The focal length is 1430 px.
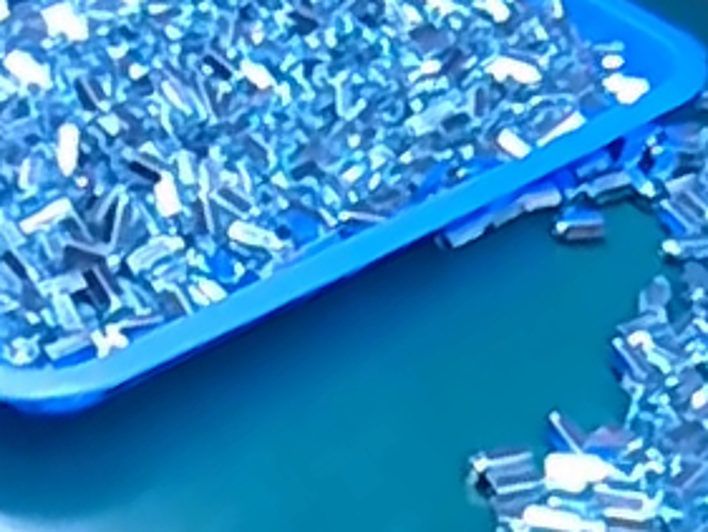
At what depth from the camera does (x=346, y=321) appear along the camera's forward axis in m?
0.577

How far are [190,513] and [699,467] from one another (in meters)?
0.176

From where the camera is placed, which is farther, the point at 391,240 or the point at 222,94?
the point at 222,94

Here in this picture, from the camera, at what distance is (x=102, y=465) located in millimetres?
517

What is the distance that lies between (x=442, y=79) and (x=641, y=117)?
94mm

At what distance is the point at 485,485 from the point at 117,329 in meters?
0.146

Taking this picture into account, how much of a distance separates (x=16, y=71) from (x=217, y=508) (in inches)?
8.82

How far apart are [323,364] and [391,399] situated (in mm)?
32

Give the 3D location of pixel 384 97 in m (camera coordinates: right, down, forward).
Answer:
(0.014, -0.078, 0.655)

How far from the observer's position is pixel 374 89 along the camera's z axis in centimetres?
65.8

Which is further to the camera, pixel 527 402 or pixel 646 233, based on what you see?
pixel 646 233

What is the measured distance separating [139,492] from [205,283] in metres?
0.090

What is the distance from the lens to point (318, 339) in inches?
22.30

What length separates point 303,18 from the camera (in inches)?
26.62

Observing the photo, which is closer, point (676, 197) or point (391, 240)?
point (391, 240)

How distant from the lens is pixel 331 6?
685 mm

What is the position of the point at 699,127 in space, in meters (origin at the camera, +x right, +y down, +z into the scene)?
(0.163, -0.065, 0.667)

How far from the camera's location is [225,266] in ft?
1.853

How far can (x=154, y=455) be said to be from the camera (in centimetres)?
51.9

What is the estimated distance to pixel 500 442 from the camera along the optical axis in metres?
0.520

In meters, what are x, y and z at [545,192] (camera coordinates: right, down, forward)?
(0.084, -0.032, 0.619)
